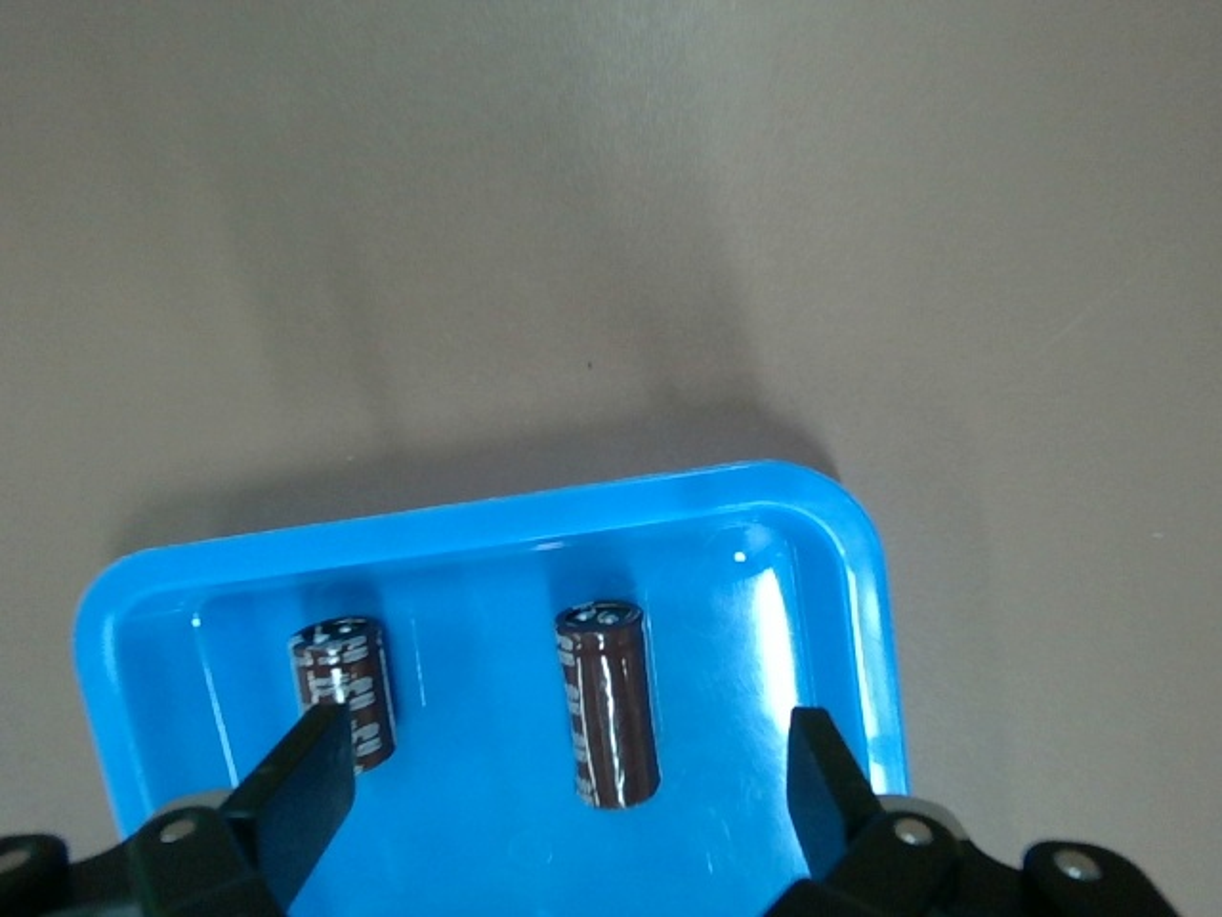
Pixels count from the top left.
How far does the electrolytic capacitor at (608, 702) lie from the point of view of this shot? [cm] 23.4cm
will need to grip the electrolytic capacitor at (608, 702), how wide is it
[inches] 1.0in
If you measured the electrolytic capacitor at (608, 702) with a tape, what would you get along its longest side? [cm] 6.7cm
